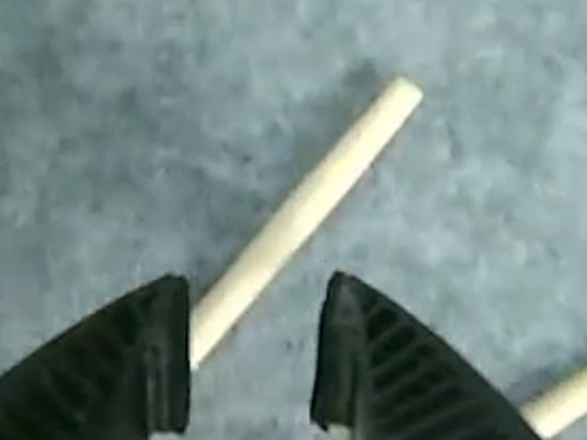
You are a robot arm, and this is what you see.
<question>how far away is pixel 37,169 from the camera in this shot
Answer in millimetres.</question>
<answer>Maybe 140 mm.</answer>
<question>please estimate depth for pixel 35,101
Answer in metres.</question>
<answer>Estimated at 0.136 m.</answer>
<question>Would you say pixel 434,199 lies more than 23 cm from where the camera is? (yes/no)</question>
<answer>no</answer>
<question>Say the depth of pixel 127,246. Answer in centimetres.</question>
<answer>Depth: 14.5 cm.</answer>
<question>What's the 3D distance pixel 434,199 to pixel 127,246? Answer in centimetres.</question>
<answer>Just about 4.6 cm.</answer>
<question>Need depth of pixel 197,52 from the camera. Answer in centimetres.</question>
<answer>I'd estimate 13.3 cm.</answer>
